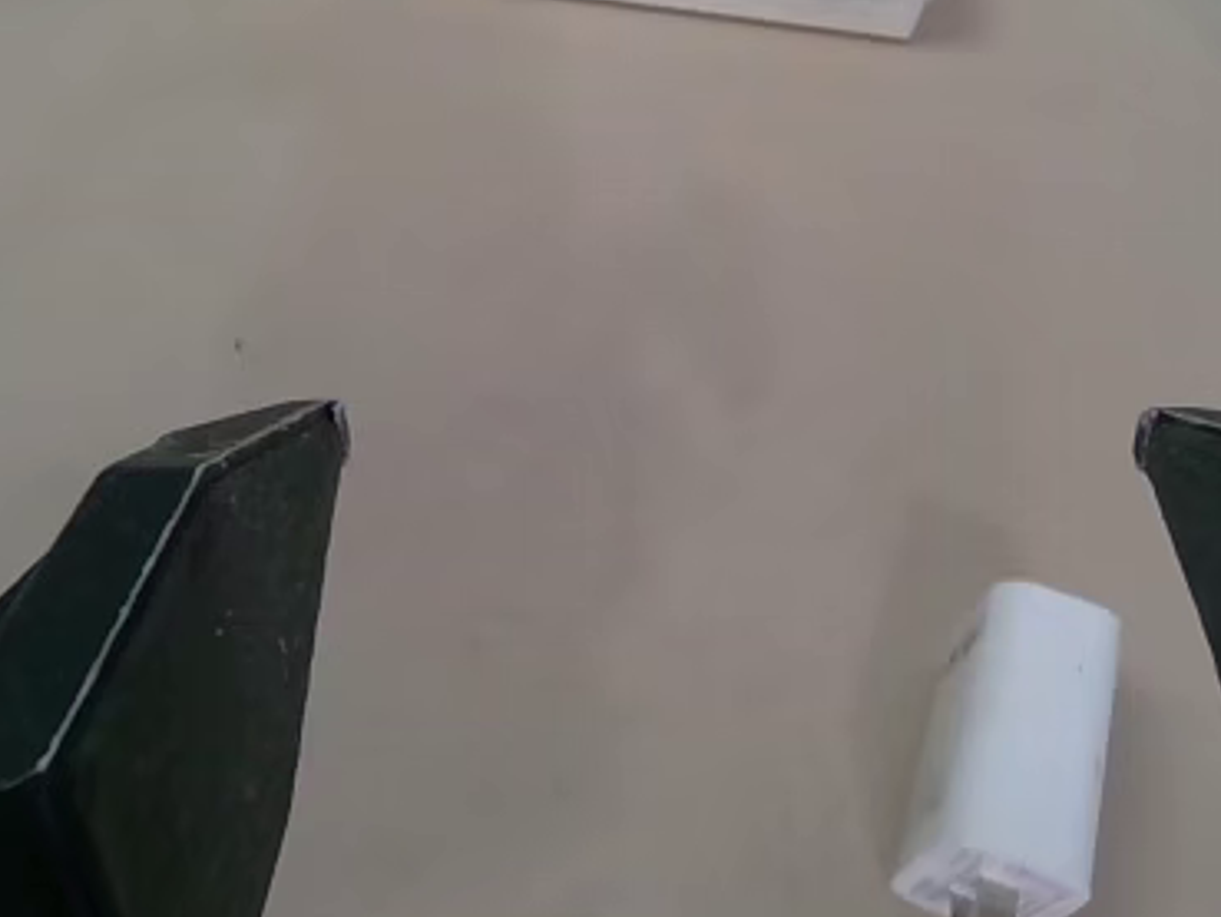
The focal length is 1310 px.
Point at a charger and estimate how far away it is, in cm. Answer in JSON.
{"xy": [1017, 763], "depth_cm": 20.0}
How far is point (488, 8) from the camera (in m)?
0.318
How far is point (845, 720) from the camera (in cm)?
23.0
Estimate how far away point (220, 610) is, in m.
0.075
